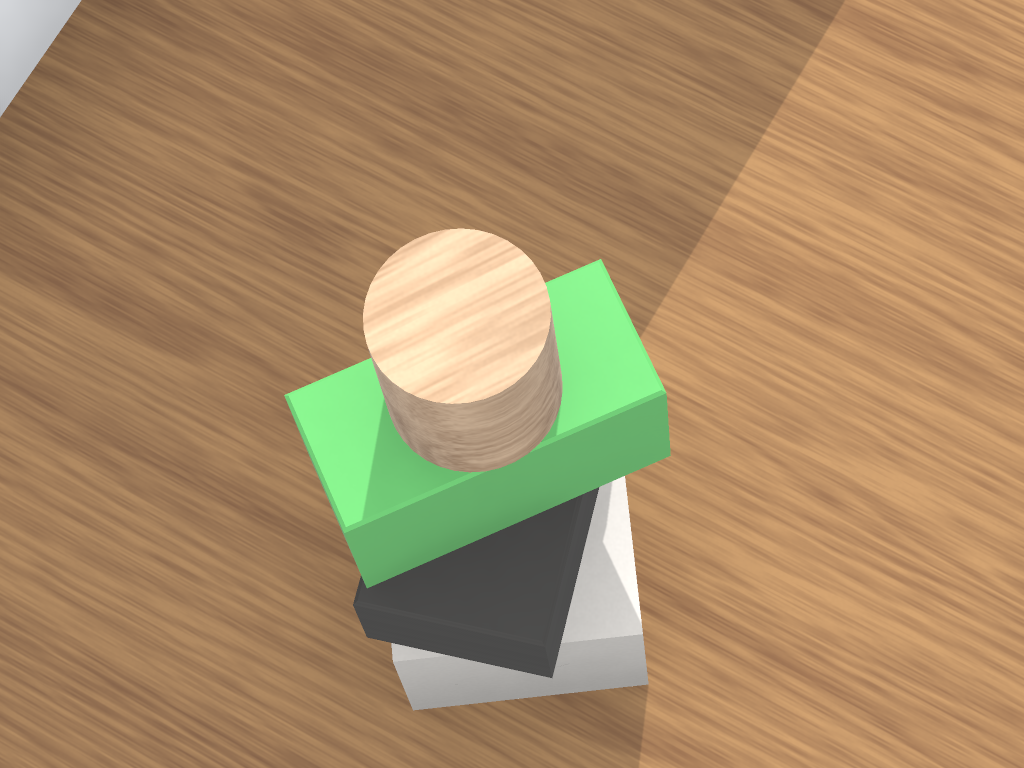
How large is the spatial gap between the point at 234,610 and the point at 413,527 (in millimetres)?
96

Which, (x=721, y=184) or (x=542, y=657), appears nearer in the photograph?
(x=542, y=657)

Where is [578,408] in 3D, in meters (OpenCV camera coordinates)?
(0.012, 0.004, 0.521)

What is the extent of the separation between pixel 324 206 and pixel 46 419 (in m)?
0.075

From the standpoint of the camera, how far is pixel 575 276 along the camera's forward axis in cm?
53.0

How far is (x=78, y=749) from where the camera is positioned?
0.605 m

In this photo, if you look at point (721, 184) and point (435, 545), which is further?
point (721, 184)

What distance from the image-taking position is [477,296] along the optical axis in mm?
492

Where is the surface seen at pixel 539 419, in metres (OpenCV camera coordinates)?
(0.005, 0.006, 0.510)

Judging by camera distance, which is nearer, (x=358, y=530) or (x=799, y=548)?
(x=358, y=530)

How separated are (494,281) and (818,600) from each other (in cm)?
14.4

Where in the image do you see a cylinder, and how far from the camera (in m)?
(464,349), 0.489 m

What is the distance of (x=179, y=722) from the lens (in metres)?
0.606

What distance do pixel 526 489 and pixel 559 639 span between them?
40 mm

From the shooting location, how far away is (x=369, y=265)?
0.638 meters

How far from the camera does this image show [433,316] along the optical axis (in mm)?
491

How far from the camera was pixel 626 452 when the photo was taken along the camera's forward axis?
0.541m

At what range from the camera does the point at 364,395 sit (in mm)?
524
